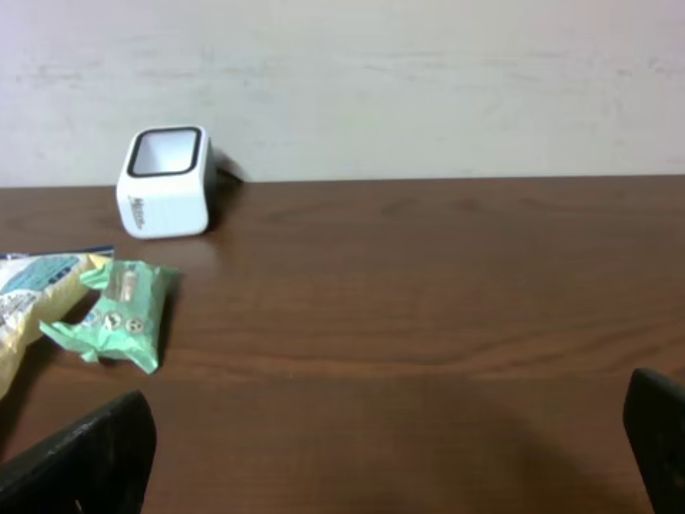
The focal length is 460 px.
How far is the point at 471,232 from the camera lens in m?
0.478

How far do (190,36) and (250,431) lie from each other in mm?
456

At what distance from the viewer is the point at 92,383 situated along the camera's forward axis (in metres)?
0.334

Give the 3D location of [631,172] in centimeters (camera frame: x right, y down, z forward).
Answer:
(38.1, -11.2, 58.0)

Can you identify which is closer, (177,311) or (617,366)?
(617,366)

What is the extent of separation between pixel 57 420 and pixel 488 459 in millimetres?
271

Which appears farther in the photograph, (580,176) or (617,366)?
(580,176)

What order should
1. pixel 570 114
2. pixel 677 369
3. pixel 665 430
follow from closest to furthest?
pixel 665 430, pixel 677 369, pixel 570 114

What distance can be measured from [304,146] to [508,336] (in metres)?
0.371

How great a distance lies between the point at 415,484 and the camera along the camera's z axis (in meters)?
0.249

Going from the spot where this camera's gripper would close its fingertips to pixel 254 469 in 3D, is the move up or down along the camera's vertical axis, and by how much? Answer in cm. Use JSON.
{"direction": "down", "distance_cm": 8.6}

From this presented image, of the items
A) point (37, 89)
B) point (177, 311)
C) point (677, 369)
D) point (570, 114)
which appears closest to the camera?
point (677, 369)

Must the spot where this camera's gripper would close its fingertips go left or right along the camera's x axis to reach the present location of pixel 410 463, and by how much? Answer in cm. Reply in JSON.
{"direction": "right", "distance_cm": 3.2}

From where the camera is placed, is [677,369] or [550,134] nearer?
[677,369]

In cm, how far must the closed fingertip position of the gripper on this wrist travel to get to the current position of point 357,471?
18.5

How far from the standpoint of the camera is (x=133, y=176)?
491mm

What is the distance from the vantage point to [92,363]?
13.88 inches

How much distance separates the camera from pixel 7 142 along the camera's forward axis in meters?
0.630

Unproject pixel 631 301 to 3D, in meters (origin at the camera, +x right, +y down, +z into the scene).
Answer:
(0.239, 0.037, 0.364)

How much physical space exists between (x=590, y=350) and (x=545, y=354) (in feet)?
0.110

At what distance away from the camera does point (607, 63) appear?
1.692ft

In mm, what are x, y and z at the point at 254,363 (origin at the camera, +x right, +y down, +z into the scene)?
(-62, 76, 338)

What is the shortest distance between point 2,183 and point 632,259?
785mm

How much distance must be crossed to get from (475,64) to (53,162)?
1.833ft

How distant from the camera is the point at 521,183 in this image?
22.73 inches

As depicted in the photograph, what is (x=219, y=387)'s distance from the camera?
32.1 centimetres

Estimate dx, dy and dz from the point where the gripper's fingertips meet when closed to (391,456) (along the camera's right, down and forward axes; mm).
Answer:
(22, 80, 171)
